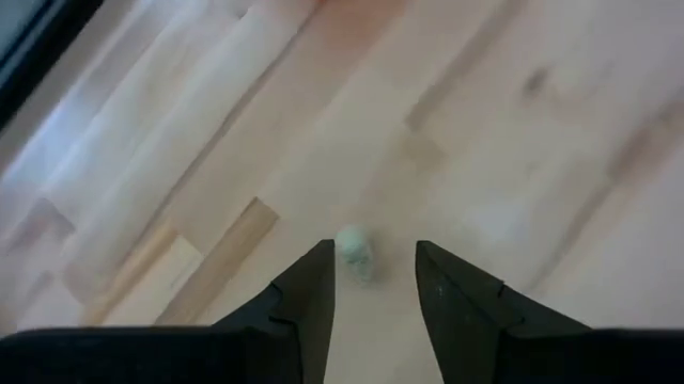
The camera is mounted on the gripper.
Q1. Question for the scene: gripper goes 6 cm ahead in its facing direction — is the small pale skull trinket @ (353, 254) still beyond it? Return JSON.
A1. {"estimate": true}

Q2. aligned with the small pale skull trinket @ (353, 254) within 3 cm? Return JSON.
A2. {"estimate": false}

